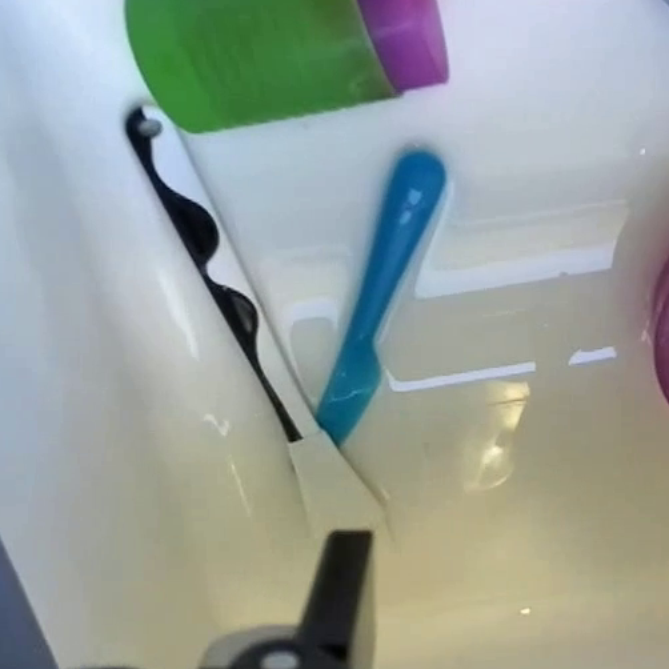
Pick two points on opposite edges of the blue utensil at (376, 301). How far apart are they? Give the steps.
Real size ≈ 14.6 cm
Edge pixels: (330, 437), (428, 149)
Size in pixels = √((428 - 330)² + (437 - 149)²) = 304 px
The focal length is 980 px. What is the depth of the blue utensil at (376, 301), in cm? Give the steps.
Depth = focal length × real size / size in pixels = 980 × 14.6 / 304 = 47.1 cm
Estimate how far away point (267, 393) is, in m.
0.465
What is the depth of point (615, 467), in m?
0.513
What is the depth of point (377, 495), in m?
0.507
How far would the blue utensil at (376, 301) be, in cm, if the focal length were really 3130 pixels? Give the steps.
Depth = focal length × real size / size in pixels = 3130 × 14.6 / 304 = 150.3 cm
